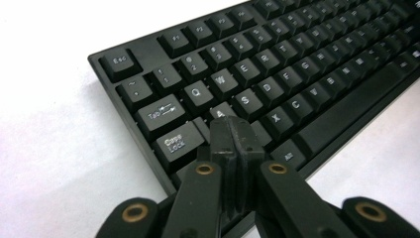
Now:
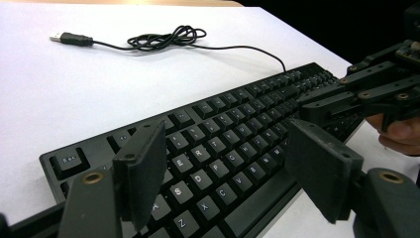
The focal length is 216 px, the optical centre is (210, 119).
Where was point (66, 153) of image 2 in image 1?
[116, 54]
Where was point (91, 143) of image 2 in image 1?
[140, 44]
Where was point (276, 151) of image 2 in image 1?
[358, 60]
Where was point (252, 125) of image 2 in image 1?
[327, 28]
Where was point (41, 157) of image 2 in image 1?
[89, 58]
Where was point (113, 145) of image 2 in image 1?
[165, 46]
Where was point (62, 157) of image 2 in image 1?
[112, 57]
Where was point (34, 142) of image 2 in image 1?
[78, 46]
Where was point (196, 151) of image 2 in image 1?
[262, 56]
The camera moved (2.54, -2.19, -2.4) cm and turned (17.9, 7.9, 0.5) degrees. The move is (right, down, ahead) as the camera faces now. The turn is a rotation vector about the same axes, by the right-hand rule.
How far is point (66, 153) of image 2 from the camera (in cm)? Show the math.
In image 1: (116, 54)
Lens distortion: small
Corrected for the turn = (116, 54) rotated by (-17.9, -7.9, -0.5) degrees = (83, 122)
Disparity in y = 122 - 153 = -31 px
Pixels from centre = 122 - 119 = 3 px
Depth = (focal length * move down - pixels from centre * move ahead) / disparity = (216 * (-2.19) - 3 * (-2.4)) / (-31) = (-473.04 - (-7.2)) / (-31) = -465.84 / (-31) = 15.0 cm
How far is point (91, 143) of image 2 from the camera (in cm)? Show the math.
In image 1: (140, 44)
Lens distortion: small
Corrected for the turn = (140, 44) rotated by (-17.9, -7.9, -0.5) degrees = (110, 113)
Disparity in y = 113 - 143 = -30 px
Pixels from centre = 113 - 119 = -6 px
Depth = (focal length * move down - pixels from centre * move ahead) / disparity = (216 * (-2.19) - (-6) * (-2.4)) / (-30) = (-473.04 - 14.4) / (-30) = -487.44 / (-30) = 16.2 cm
